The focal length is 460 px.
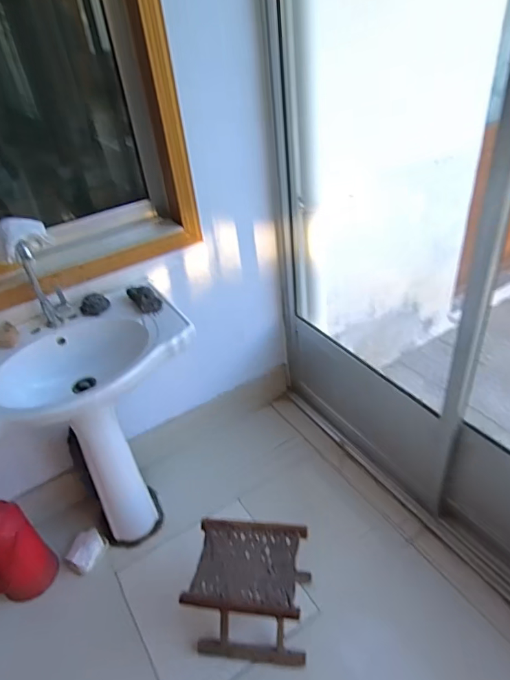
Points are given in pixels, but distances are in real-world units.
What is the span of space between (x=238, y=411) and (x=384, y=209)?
1.004m

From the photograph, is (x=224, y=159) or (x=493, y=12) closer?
(x=224, y=159)

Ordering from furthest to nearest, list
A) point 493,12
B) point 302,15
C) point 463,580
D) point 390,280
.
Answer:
1. point 390,280
2. point 493,12
3. point 463,580
4. point 302,15

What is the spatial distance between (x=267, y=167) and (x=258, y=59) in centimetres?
29.0

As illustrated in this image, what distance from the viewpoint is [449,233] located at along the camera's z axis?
2.037m

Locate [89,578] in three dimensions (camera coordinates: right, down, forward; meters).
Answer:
(-0.501, 0.724, 1.398)

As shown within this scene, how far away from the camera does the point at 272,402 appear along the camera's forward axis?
189.0 cm

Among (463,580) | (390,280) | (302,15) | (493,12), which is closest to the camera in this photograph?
(302,15)

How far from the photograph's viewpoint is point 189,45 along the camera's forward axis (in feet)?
3.753

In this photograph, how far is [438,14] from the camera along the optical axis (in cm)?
152.6

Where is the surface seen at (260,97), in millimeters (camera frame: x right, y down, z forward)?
(15, -693, 1319)

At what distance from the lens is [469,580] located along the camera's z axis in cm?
136.8

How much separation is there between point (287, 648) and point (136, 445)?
0.753 meters

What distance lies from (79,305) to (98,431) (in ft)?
1.129

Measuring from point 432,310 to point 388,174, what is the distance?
743mm

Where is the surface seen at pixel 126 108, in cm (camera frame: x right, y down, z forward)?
(-34.8, -62.4, 124.4)

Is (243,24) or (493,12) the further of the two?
(493,12)

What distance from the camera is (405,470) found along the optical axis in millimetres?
1469

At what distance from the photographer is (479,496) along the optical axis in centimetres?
129.1

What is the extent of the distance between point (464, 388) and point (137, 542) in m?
1.094

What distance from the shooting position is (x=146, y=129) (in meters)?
1.277

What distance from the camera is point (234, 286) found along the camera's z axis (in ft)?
5.136

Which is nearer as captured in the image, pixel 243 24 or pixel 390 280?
pixel 243 24
